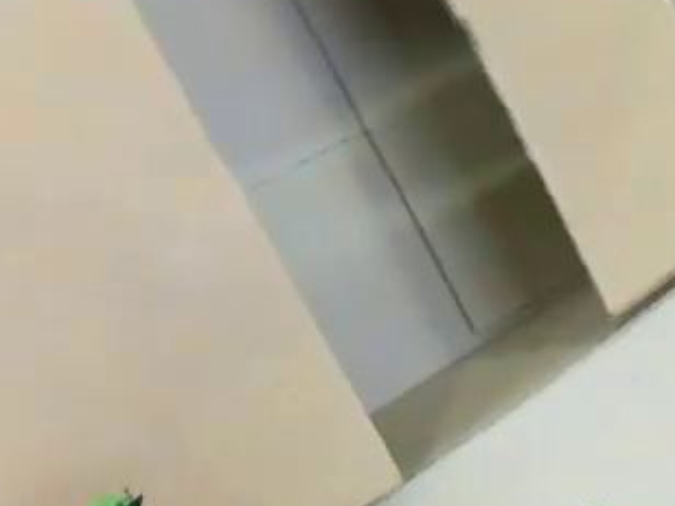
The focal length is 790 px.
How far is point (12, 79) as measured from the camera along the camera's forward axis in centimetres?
24.5

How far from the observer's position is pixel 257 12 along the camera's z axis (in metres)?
0.383

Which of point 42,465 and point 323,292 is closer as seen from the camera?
point 42,465

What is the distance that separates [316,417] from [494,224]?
0.183m

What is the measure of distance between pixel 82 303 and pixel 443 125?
0.733ft

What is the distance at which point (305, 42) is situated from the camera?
0.387m

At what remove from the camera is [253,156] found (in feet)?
1.199

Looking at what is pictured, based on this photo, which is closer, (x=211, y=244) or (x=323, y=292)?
(x=211, y=244)

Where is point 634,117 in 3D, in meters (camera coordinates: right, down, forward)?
(0.119, -0.057, 0.301)

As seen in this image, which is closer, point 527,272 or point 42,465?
point 42,465

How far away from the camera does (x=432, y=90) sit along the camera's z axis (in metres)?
0.403

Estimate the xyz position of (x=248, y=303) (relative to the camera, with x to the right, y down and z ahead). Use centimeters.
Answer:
(-2.9, 1.6, 25.4)

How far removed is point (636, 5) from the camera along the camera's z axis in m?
0.312

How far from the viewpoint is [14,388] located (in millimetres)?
232

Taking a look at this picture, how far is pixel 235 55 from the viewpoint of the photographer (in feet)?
1.228

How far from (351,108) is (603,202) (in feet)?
0.472

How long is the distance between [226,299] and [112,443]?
5.9 cm

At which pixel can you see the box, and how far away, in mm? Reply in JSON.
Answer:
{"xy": [97, 228], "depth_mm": 246}
